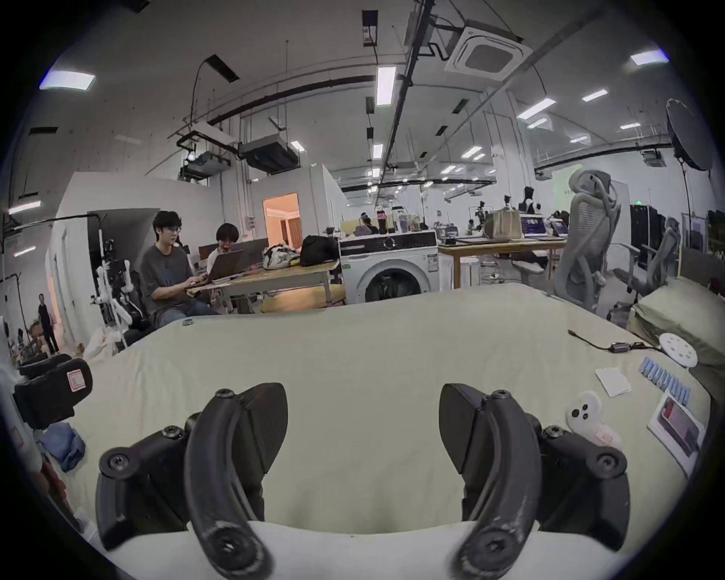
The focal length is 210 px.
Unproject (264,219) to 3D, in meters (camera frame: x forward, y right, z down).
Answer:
(5.768, -2.934, -2.096)

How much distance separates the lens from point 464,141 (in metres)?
5.900

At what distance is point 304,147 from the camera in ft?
20.915

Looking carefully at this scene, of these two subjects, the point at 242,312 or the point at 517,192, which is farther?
the point at 517,192

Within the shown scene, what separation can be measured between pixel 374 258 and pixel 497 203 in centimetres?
629.1

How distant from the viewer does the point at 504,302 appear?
0.717 m

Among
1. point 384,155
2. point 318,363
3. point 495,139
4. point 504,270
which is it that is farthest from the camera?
point 384,155

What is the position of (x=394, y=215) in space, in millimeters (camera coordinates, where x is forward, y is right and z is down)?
(1357, 210, -498)

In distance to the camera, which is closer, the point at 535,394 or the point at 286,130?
the point at 535,394

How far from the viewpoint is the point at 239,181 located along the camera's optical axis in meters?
4.952

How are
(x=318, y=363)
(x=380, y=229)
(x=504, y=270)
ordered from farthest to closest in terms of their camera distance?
(x=504, y=270) → (x=380, y=229) → (x=318, y=363)

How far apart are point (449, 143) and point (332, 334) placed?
28.286 ft

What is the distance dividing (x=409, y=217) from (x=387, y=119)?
6.967 metres

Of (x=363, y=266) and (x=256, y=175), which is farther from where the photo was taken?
(x=256, y=175)

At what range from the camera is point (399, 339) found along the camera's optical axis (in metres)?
0.589

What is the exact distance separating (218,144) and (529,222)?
19.060 feet

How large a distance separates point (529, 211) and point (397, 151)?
19.040 feet

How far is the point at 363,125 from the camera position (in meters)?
6.044

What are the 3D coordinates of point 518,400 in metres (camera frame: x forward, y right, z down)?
(0.280, 0.276, 0.195)

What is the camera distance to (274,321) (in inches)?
33.93

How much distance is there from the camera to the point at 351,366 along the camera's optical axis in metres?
0.488

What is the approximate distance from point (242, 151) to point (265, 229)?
8.025ft

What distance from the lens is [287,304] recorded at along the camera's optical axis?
159.7 cm
